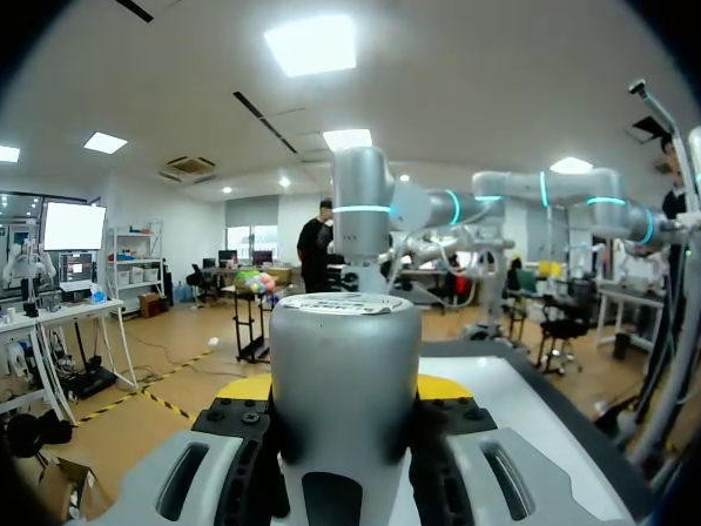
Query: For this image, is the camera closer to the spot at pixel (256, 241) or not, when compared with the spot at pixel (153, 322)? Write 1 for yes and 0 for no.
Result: 0
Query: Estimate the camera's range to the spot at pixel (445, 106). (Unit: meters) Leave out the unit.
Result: 2.12
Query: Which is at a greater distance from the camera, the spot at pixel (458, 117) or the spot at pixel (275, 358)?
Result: spot at pixel (458, 117)
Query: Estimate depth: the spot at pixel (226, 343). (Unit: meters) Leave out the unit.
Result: 2.60
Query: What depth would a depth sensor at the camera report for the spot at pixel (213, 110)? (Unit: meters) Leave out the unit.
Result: 2.00
